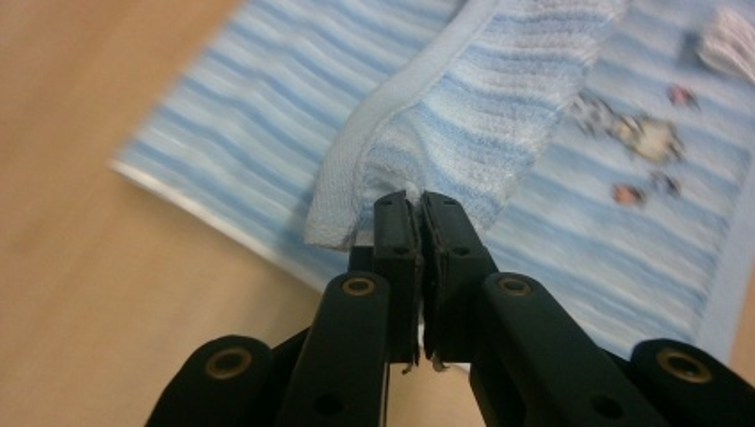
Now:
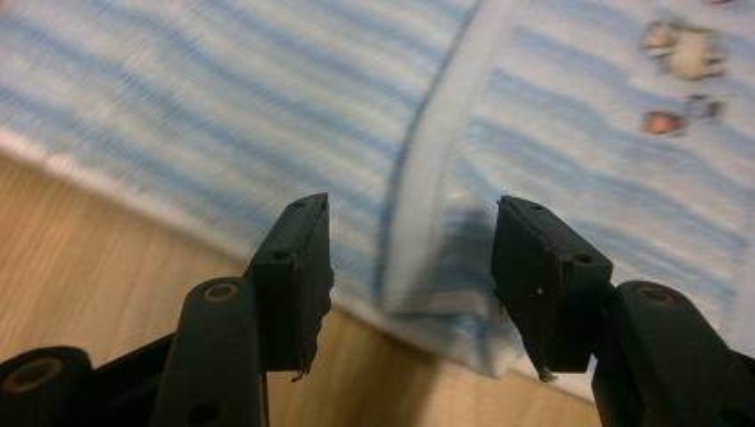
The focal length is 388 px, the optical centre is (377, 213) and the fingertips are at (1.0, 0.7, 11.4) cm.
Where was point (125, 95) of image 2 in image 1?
[220, 151]
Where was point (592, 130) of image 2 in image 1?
[564, 195]
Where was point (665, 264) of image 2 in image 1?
[626, 309]
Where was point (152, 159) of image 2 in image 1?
[231, 195]
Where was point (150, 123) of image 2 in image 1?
[233, 172]
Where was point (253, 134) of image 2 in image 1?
[299, 181]
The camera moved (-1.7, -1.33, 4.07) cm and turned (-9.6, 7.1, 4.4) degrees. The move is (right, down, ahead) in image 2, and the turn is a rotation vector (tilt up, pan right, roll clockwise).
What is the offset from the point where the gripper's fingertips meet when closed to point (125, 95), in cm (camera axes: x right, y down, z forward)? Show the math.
Same point in image 1: (220, 151)
Lens distortion: small
With the camera's turn undone = (220, 151) rotated by (9.6, -7.1, -4.4) degrees = (145, 91)
Shift in x = 145 - 125 = 20 px
Pixels from centre = 145 - 377 = -232 px
Depth = (focal length * move right - pixels from centre * move ahead) / shift = (388 * (-1.7) - (-232) * 4.07) / 20 = (-659.6 - (-944.24)) / 20 = 284.64 / 20 = 14.2 cm
Right of the camera = (x - centre x) * depth / focal length = (125 - 377) * 14.2 / 388 = -9.2 cm
Down from the camera = (y - centre y) * depth / focal length = (95 - 213) * 14.2 / 388 = -4.3 cm
From the fingertips = (right, down, depth) - fingertips = (-9.2, -4.3, 14.2) - (1.0, 0.7, 11.4) = (-10.2, -5.0, 2.8) cm
Between the fingers? no
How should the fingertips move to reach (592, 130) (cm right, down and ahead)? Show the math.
Same point in image 1: (564, 195)
Lens distortion: small
With the camera's turn undone = (564, 195) rotated by (9.6, -7.1, -4.4) degrees = (507, 119)
Shift in x = 507 - 592 = -85 px
Pixels from centre = 507 - 377 = 130 px
Depth = (focal length * move right - pixels from centre * move ahead) / shift = (388 * (-1.7) - 130 * 4.07) / (-85) = (-659.6 - 529.1) / (-85) = -1188.7 / (-85) = 14.0 cm
Right of the camera = (x - centre x) * depth / focal length = (592 - 377) * 14.0 / 388 = 7.8 cm
Down from the camera = (y - centre y) * depth / focal length = (130 - 213) * 14.0 / 388 = -3.0 cm
From the fingertips = (right, down, depth) - fingertips = (7.8, -3.0, 14.0) - (1.0, 0.7, 11.4) = (6.8, -3.7, 2.6) cm
Between the fingers? no
